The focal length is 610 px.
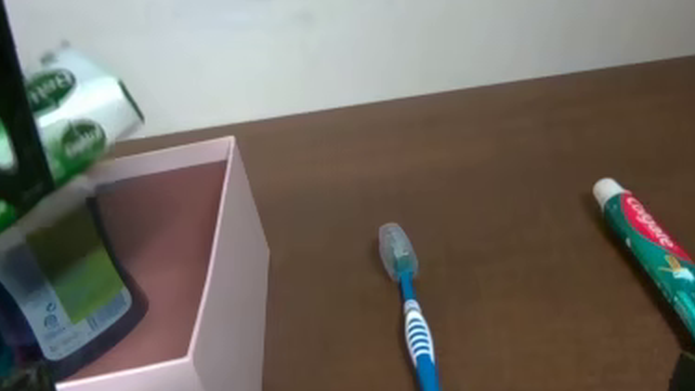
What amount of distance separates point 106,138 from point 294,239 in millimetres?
213

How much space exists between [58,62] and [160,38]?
0.36m

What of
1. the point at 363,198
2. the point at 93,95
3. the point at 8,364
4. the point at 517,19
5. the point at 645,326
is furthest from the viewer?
the point at 517,19

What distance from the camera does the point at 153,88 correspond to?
2.063 ft

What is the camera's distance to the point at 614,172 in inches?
17.18

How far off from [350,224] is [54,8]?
38.7 centimetres

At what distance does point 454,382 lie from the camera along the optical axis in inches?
12.02

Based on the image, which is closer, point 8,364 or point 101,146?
point 101,146

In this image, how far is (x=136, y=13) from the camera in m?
0.59

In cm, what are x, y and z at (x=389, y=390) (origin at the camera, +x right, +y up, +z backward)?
(2.1, -9.8, -30.9)

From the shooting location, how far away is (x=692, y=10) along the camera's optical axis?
0.54 m

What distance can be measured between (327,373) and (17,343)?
6.97 inches

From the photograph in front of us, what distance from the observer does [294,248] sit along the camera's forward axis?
42.9 cm

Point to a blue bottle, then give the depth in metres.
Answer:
(39, 296), 0.330 metres

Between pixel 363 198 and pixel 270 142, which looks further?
pixel 270 142

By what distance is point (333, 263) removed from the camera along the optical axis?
406 mm

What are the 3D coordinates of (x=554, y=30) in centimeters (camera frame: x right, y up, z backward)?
(19.7, 15.6, -56.5)

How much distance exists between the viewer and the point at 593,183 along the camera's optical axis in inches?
16.91
